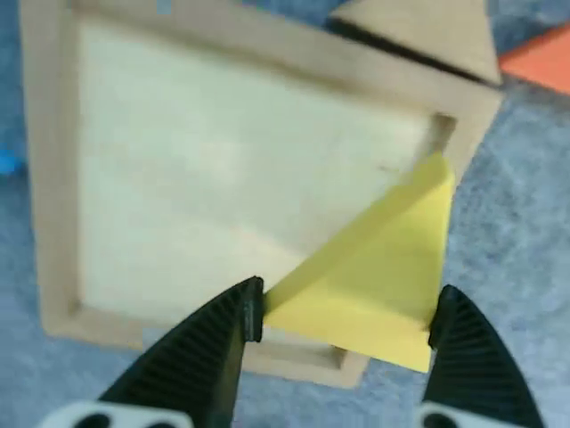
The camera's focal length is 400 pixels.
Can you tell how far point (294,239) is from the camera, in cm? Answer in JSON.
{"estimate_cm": 13.4}
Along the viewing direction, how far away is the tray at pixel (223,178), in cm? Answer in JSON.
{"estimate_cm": 12.3}
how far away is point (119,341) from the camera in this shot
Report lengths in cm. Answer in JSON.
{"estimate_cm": 14.9}
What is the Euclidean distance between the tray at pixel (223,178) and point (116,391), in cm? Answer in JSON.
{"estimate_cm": 6.5}
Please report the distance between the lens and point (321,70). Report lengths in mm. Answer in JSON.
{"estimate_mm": 102}
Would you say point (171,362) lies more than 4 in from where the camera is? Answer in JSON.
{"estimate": false}
